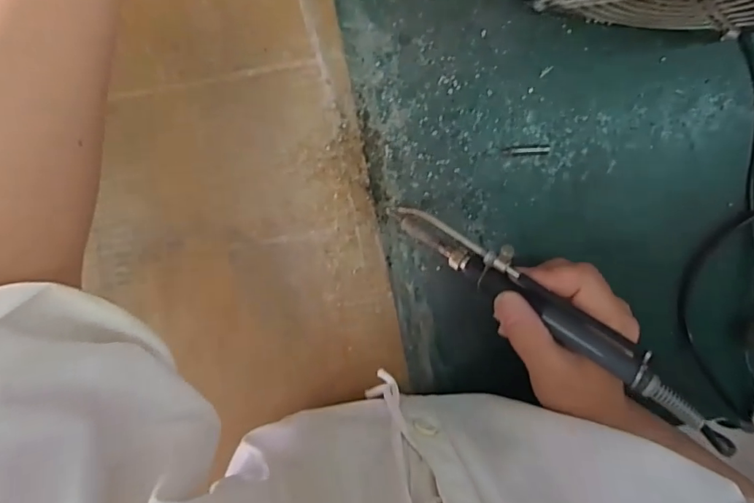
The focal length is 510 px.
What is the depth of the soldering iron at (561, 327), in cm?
28.5
